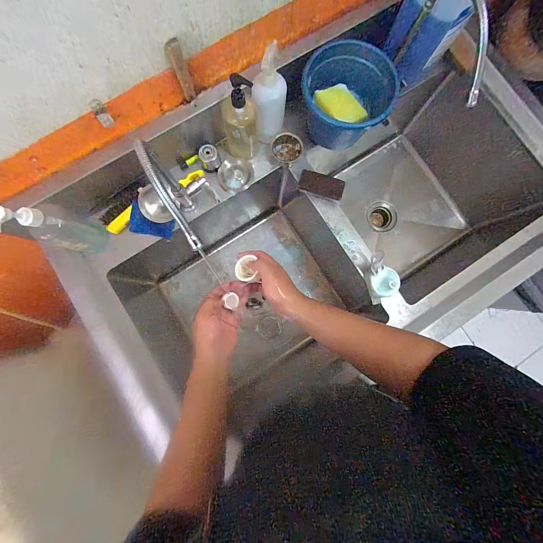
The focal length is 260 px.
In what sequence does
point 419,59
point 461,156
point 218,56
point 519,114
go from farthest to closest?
point 461,156
point 519,114
point 419,59
point 218,56

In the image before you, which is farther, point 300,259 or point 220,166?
point 300,259

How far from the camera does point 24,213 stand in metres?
0.442

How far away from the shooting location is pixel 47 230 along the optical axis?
476mm

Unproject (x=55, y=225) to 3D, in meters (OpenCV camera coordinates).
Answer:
(-0.397, -0.084, 0.481)

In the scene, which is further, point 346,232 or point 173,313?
point 173,313

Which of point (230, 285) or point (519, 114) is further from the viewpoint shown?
point (519, 114)

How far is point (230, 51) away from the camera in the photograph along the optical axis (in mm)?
497

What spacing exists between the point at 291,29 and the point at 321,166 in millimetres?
350

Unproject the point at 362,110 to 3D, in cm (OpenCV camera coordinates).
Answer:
(20.6, -36.5, 59.4)

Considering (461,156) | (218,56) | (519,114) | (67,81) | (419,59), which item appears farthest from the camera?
(461,156)

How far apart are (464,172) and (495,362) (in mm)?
788

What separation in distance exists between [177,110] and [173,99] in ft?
0.083

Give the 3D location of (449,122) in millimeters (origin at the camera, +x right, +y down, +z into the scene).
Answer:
(569, -477, 839)

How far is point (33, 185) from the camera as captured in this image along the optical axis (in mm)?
492

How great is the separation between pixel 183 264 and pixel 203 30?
2.010ft

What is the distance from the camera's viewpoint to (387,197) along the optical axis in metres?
0.994

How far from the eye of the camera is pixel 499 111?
0.716 m

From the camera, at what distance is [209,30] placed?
1.449ft

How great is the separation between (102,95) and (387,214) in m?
0.868

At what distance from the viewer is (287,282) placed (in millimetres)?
464

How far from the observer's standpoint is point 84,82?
404 mm

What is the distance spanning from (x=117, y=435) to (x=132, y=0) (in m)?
1.107
